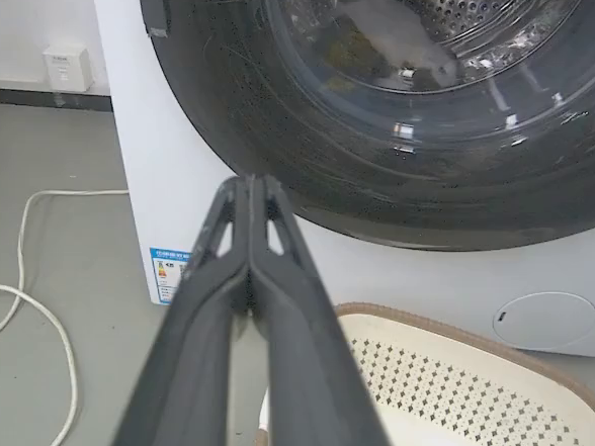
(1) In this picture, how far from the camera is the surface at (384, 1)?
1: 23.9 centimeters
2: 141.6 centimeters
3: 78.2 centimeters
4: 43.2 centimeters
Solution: 4
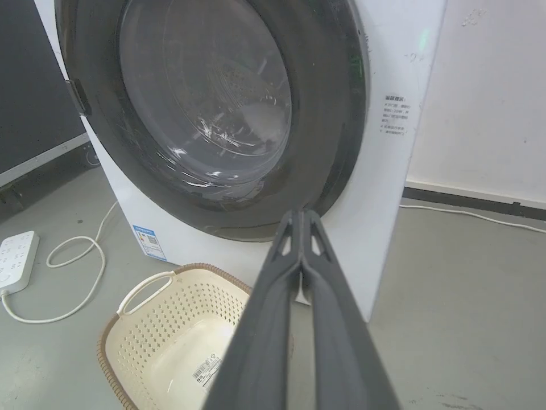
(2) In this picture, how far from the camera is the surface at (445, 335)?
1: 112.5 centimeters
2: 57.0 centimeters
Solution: 2
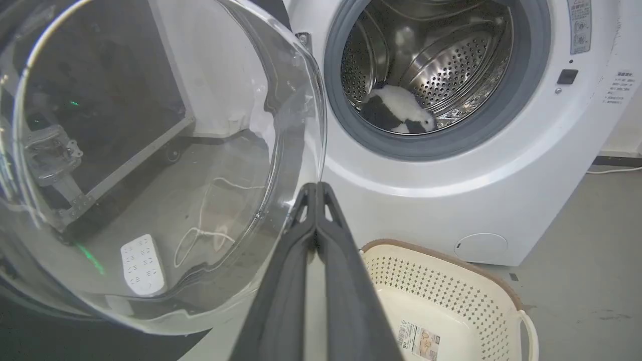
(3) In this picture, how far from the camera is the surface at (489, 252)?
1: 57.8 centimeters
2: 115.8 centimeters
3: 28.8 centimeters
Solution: 1
